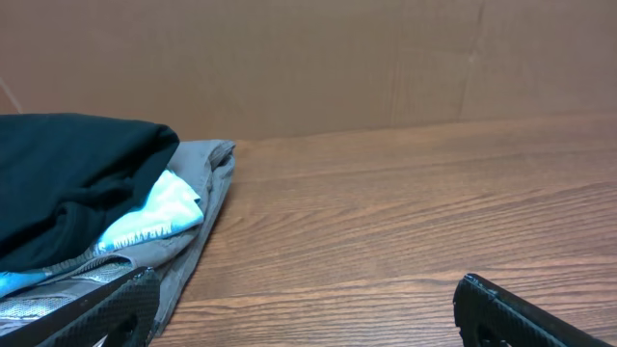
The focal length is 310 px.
The dark fabric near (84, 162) — how far ahead of the fingertips along the approach axis? I need it in cm. Answer: 19 centimetres
What's the left-right separation from the fingertips to the dark fabric? I need it in cm. Answer: Left by 21 centimetres
